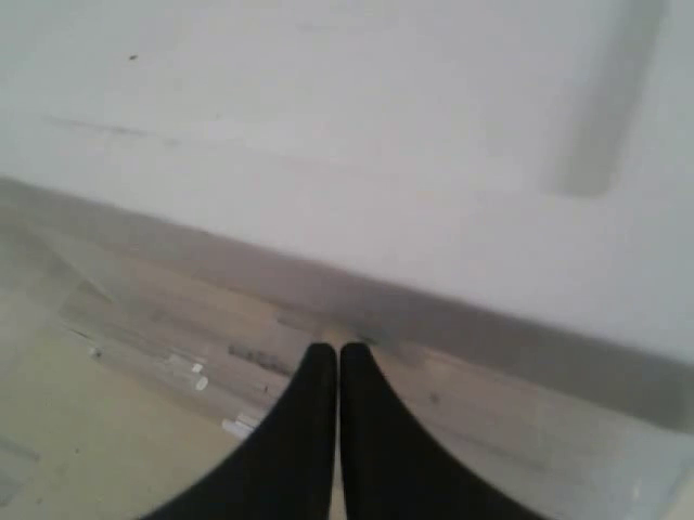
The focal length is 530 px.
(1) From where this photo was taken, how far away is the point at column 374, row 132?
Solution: approximately 0.098 m
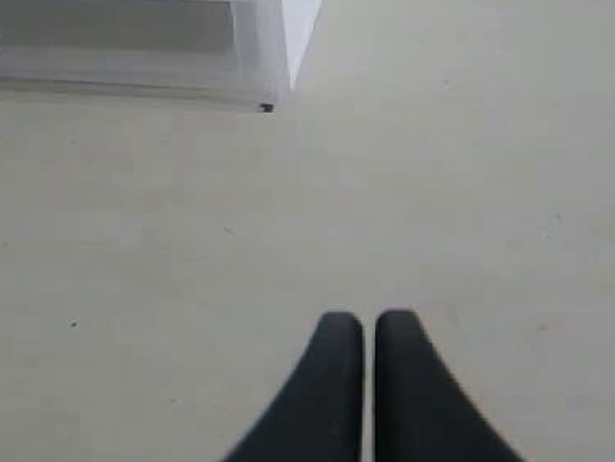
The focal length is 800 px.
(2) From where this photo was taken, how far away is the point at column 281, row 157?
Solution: approximately 0.428 m
